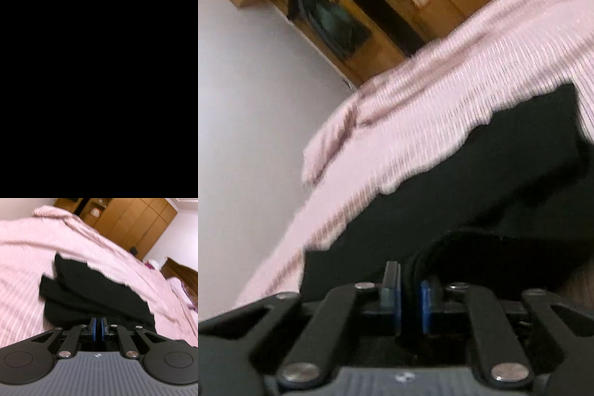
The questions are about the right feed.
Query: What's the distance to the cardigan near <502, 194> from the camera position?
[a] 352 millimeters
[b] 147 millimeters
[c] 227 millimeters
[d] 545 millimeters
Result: a
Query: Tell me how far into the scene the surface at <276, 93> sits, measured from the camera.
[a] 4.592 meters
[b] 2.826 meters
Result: b
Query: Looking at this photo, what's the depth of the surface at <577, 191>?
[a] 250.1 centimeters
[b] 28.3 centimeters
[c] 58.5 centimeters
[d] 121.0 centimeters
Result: b
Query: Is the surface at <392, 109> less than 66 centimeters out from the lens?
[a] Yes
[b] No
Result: b
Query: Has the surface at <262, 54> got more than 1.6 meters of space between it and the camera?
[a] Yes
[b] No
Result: a
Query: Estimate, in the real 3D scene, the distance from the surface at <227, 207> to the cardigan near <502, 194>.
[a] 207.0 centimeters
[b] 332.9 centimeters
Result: a
